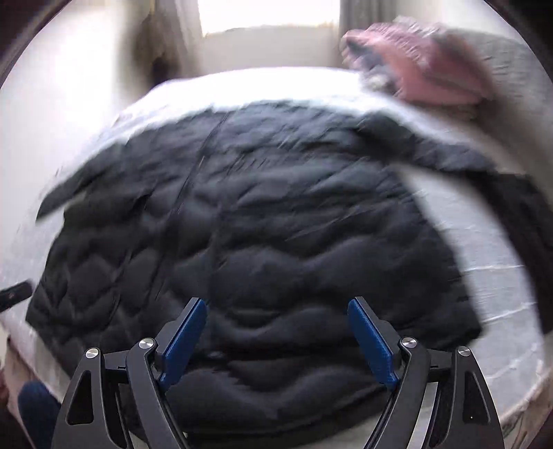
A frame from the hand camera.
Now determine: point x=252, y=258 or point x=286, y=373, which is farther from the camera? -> point x=252, y=258
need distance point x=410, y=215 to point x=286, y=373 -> approximately 8.6 in
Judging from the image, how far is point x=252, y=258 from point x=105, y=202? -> approximately 9.7 in
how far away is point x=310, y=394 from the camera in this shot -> approximately 5.3 in
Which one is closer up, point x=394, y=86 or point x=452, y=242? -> point x=452, y=242
